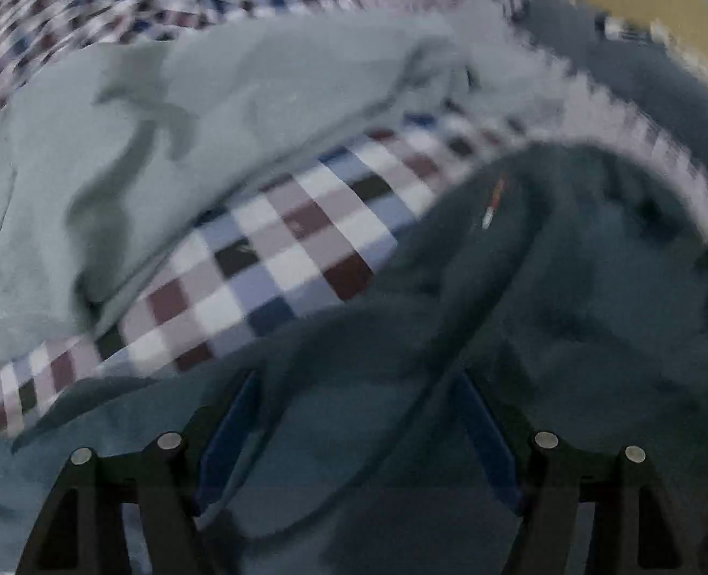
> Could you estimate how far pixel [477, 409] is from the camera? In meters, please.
0.089 m
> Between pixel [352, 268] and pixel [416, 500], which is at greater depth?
Pixel [352, 268]
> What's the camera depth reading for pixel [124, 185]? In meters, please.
0.177 m
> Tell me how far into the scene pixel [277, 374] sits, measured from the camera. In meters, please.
0.123 m
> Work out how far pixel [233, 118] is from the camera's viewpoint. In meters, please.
0.219 m
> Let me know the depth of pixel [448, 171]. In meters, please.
0.228 m
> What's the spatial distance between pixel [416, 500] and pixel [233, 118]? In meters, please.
0.262 m
